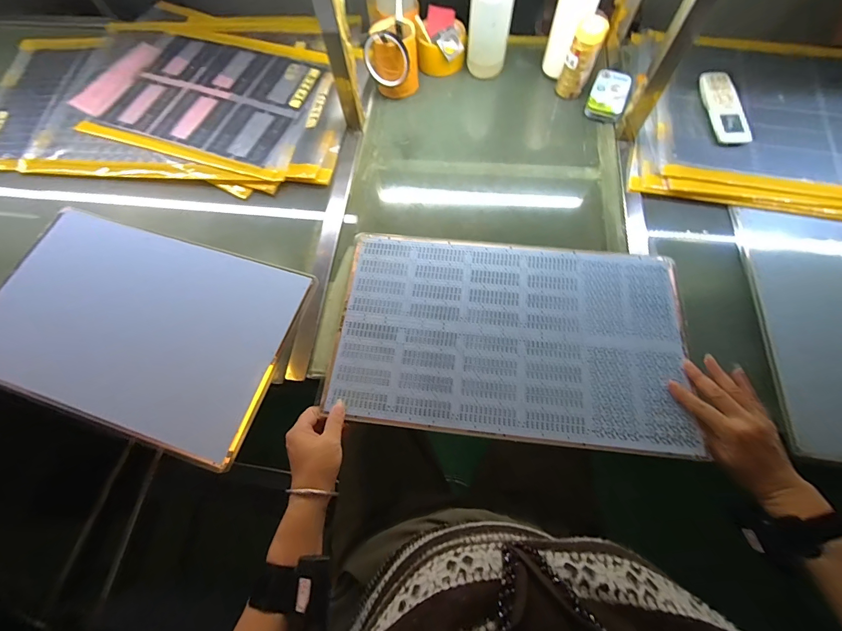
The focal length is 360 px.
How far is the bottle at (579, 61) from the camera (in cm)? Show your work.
Edges: (599, 13), (565, 99)
True size ≈ 16.6 cm
Size in the image = √((599 - 565)² + (99 - 13)²) = 92 px
Distance from the camera = focal length · true size / size in the image = 360 · 16.6 / 92 = 65.0 cm
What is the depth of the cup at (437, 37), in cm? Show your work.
Edges: (439, 6), (439, 77)
True size ≈ 14.0 cm
Size in the image = 77 - 6 = 71 px
Distance from the camera = focal length · true size / size in the image = 360 · 14.0 / 71 = 71.0 cm
